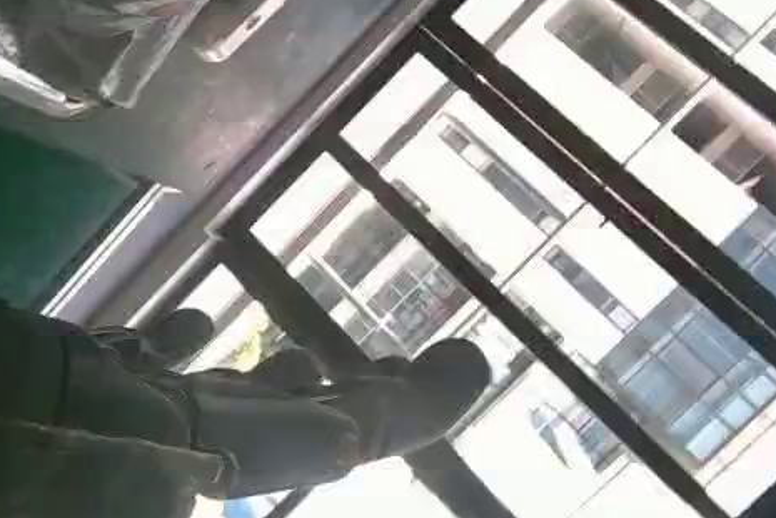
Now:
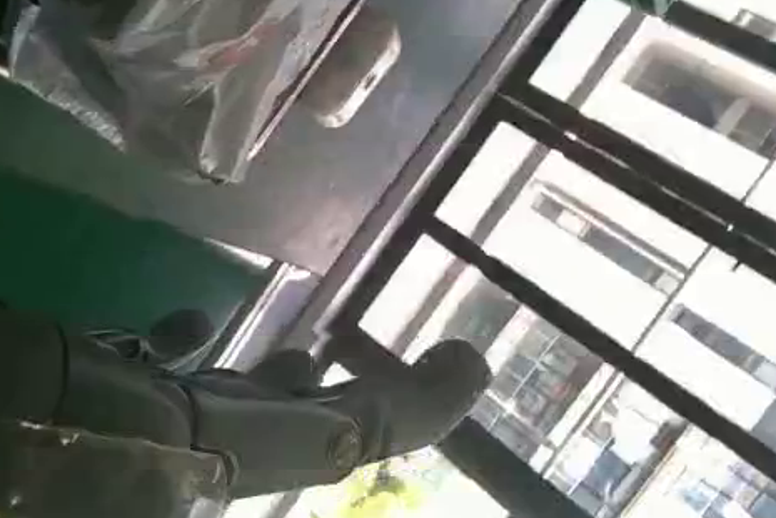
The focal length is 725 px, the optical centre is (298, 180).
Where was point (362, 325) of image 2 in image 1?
[254, 231]
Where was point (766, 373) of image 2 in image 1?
[619, 316]
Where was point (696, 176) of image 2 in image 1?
[586, 135]
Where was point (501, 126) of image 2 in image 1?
[417, 57]
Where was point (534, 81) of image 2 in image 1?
[456, 18]
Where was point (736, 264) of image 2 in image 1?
[604, 222]
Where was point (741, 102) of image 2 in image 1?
[649, 65]
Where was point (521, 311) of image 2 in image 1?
[409, 237]
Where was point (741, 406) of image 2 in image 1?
[591, 344]
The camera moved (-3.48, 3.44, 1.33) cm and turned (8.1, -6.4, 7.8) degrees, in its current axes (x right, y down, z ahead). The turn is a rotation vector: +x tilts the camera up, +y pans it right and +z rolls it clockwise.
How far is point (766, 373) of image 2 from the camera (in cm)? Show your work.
In image 1: (619, 316)
Lens distortion: small
Without the rotation = (619, 316) rotated by (-8.1, 6.4, -7.8) degrees = (759, 382)
Parallax in y = 382 - 373 = 9 px, too small to triangulate
Depth ≈ 222.5 cm
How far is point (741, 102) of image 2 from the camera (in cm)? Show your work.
In image 1: (649, 65)
Lens distortion: small
Without the rotation = (649, 65) rotated by (-8.1, 6.4, -7.8) degrees = (734, 110)
Parallax in y = 110 - 102 = 8 px, too small to triangulate
Depth ≈ 240.3 cm
